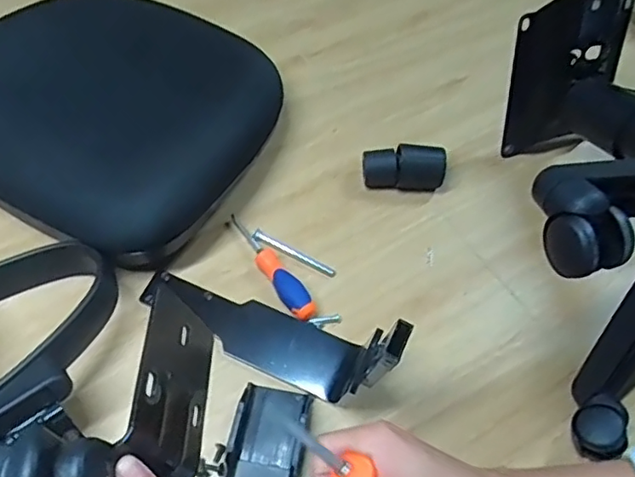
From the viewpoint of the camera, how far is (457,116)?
1000 millimetres

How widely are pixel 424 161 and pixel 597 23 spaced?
0.27 m

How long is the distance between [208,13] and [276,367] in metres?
0.68

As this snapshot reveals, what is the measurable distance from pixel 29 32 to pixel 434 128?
2.097 ft

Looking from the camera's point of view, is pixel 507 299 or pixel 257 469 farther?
pixel 507 299

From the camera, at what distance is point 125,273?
760 mm

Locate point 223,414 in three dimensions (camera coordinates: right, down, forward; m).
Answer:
(-0.106, 0.199, 0.654)

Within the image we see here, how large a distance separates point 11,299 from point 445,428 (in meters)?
0.57

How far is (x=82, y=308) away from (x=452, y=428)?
1.451 feet

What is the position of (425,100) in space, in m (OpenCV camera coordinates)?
(0.172, -0.219, 0.969)

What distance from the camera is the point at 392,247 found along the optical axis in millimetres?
801

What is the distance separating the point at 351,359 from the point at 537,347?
232 mm

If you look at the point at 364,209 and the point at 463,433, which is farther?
the point at 364,209

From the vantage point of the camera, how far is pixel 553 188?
466 mm

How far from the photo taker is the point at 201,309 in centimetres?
72.8

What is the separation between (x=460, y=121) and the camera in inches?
38.64

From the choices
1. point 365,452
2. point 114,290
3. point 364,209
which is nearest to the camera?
point 365,452

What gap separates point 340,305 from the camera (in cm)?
74.5

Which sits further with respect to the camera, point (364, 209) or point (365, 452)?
point (364, 209)

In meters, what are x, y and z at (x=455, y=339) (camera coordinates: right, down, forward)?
(0.170, 0.124, 0.724)

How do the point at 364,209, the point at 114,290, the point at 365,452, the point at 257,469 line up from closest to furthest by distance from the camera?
the point at 365,452
the point at 257,469
the point at 114,290
the point at 364,209

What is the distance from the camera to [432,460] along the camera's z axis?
35.2cm

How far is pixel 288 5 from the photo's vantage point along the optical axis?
103.6 cm
